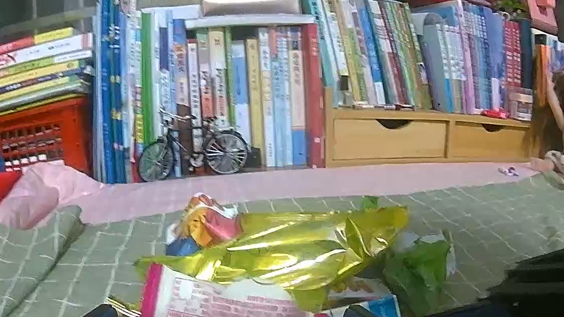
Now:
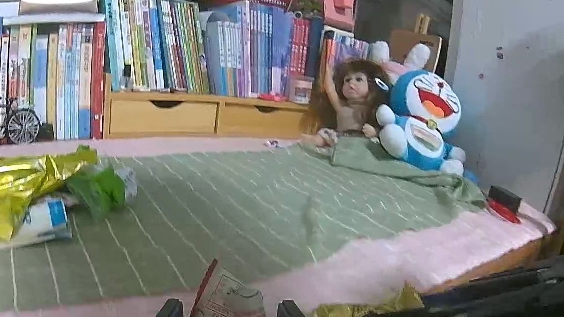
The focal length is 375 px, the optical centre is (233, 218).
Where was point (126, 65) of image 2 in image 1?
[342, 77]
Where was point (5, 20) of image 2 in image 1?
[189, 23]
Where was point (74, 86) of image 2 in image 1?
[285, 103]
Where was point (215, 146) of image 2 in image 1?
[458, 177]
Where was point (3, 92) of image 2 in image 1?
[196, 111]
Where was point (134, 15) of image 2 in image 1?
[342, 17]
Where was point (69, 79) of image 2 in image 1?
[278, 94]
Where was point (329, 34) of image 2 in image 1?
[542, 38]
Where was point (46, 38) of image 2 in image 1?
[243, 44]
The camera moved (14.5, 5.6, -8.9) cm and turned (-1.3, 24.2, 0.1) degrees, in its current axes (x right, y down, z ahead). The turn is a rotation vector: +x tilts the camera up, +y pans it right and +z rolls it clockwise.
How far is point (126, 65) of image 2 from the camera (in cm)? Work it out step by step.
Match in image 1: (342, 77)
Lens distortion: too large to triangulate
Estimated depth: about 69.6 cm
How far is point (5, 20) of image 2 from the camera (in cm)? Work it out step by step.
Match in image 1: (189, 23)
Lens distortion: too large to triangulate
Estimated depth: about 50.9 cm
